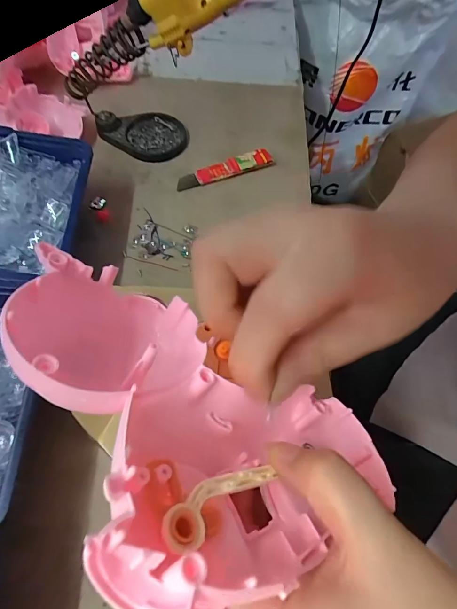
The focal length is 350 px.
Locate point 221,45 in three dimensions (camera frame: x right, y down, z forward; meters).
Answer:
(-0.010, -0.366, 0.491)

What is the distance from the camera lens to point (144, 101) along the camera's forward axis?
469 mm

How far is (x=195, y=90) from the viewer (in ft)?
1.454

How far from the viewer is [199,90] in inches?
17.41

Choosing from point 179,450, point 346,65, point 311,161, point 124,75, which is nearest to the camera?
point 179,450

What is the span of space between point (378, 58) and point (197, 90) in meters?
0.410

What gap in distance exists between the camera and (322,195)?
0.823 metres

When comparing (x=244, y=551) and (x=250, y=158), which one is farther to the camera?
(x=250, y=158)

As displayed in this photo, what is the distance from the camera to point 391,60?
2.151 feet

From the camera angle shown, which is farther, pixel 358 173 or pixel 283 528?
pixel 358 173

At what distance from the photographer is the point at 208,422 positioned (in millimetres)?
139

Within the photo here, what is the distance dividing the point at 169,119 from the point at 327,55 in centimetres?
46.6

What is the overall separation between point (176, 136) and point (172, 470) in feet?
1.200

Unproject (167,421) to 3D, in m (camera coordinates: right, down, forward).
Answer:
(-0.023, 0.045, 0.133)

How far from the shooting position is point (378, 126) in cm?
71.4

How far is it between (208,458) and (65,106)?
399 mm

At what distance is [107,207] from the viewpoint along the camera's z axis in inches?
13.20

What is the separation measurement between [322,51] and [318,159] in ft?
0.624

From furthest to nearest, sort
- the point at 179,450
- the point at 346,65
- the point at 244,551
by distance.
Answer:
the point at 346,65 > the point at 179,450 > the point at 244,551

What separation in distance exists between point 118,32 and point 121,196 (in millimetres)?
134

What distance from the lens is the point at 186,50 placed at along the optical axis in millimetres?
306

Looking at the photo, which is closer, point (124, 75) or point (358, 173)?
point (124, 75)

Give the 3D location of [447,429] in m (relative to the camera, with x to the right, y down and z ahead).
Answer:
(0.155, 0.088, 0.246)
